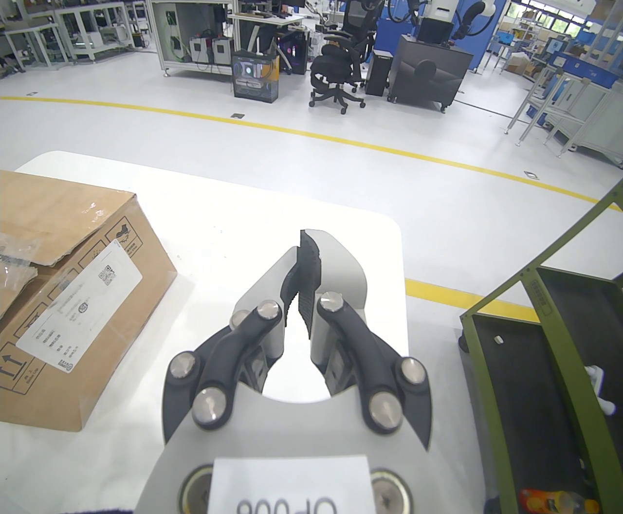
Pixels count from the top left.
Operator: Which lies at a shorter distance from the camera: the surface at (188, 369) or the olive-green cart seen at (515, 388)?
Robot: surface at (188, 369)
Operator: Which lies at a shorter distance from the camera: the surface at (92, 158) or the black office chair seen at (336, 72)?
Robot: surface at (92, 158)
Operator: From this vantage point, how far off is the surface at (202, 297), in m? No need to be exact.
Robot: 0.38
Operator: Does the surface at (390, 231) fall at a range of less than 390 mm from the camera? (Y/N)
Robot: N
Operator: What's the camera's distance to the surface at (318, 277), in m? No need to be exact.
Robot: 0.11
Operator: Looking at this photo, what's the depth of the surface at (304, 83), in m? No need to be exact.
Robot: 3.14
